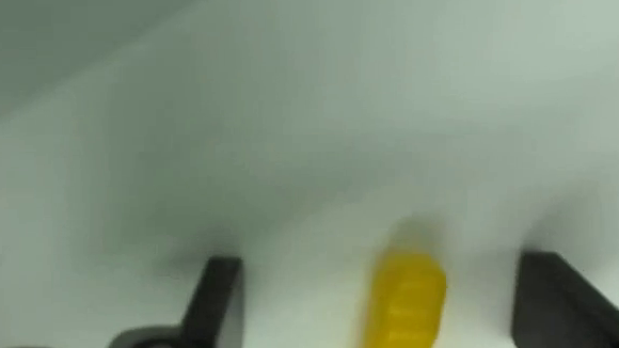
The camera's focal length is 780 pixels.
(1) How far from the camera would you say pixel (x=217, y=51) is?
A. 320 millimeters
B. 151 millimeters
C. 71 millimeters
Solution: B.
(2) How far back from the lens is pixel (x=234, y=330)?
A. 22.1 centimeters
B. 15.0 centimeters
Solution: B.
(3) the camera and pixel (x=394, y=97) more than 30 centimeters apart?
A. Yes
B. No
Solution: B.
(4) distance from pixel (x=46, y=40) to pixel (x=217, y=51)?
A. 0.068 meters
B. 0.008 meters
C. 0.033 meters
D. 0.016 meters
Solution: C.
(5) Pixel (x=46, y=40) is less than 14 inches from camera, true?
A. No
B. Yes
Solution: B.
